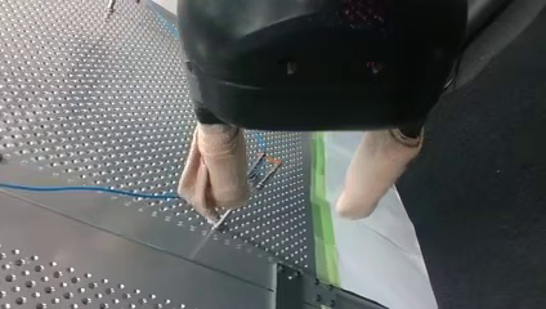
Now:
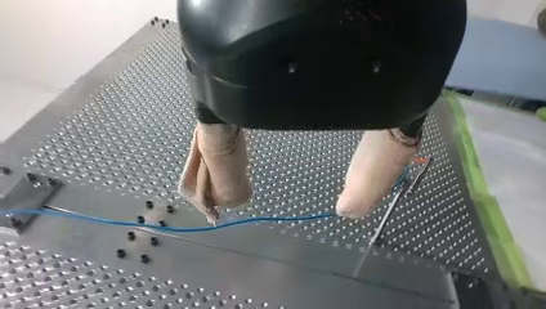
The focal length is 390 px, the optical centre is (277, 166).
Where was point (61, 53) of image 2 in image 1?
out of view
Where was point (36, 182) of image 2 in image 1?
out of view
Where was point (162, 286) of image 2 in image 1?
out of view
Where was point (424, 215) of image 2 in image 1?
[267, 209]
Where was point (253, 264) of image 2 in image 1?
[86, 233]
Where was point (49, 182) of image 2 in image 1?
out of view
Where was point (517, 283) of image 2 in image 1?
[327, 280]
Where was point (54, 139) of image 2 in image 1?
out of view
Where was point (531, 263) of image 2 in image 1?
[342, 264]
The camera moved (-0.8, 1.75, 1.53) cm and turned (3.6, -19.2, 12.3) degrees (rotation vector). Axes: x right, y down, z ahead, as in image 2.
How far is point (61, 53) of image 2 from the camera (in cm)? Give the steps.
Same point in image 1: out of view, so can't triangulate
Estimated depth ~ 172.6 cm
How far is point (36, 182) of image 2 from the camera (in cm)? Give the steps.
Same point in image 1: out of view, so can't triangulate
Estimated depth ~ 55.3 cm
